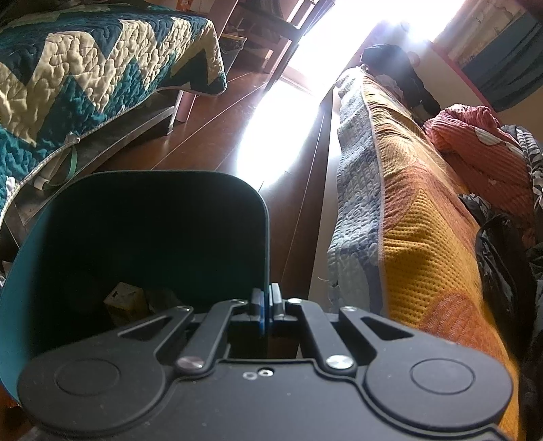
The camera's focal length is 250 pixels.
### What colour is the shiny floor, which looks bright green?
Brown

### For the surface at x=272, y=103 and the orange-covered bed at x=424, y=221, how much farther from the camera is the first? Roughly is fine. Write numbers in words.
Thirty-eight inches.

### Find the distance between the surface at x=156, y=244 and the camera. Roughly is fine. Write numbers in words.
Nine inches.

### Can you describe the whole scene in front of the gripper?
The view looks down at a room with a shiny brown floor and bright light coming in at the top. A bed with a patterned quilt is on the left, and an orange and yellow cover with clothes or bags on it is on the right. A dark teal bin with a few things inside sits in front, partly behind the black gripper.

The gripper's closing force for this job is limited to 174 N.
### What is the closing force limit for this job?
174 N

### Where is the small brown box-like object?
Inside the dark teal bin

### Are the camera and the teal zigzag quilt bed at x=85, y=78 more than 4 inches apart?
Yep.

